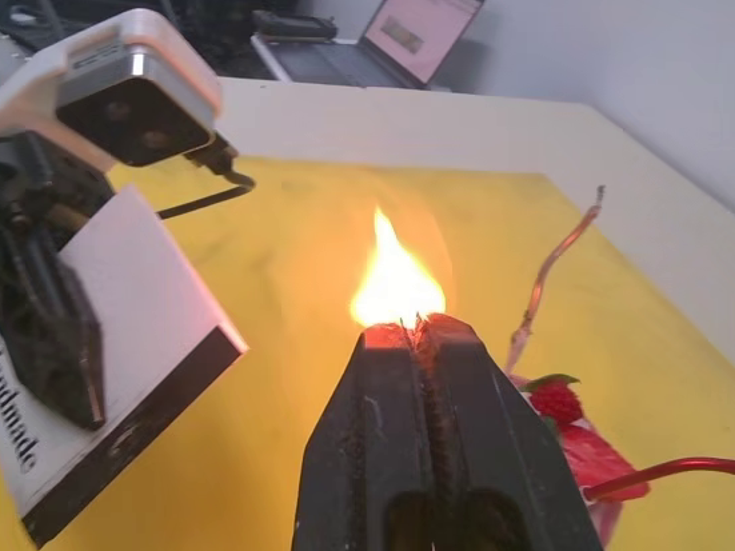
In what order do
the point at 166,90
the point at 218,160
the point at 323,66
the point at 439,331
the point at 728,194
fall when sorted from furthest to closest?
the point at 323,66, the point at 728,194, the point at 218,160, the point at 166,90, the point at 439,331

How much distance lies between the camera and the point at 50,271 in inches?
6.13

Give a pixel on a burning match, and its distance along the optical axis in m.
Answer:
(407, 322), 0.096 m

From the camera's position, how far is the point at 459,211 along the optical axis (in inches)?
17.97

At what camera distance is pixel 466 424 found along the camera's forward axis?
0.217 ft

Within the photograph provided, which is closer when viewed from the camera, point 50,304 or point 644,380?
point 50,304

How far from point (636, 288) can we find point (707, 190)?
34.7cm

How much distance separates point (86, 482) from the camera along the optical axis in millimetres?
137

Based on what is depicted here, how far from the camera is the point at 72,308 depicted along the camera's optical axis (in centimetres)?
14.9

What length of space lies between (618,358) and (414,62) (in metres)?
0.913

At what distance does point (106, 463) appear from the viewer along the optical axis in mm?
137

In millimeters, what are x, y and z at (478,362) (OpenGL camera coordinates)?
(16, -13, -77)

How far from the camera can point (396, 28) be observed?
1.183 metres

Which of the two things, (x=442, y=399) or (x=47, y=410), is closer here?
(x=442, y=399)

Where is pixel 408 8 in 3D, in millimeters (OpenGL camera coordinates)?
(94, 606, -1171)

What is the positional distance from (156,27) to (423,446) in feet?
0.542

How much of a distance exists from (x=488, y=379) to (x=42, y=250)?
5.85 inches

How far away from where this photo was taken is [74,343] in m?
0.143
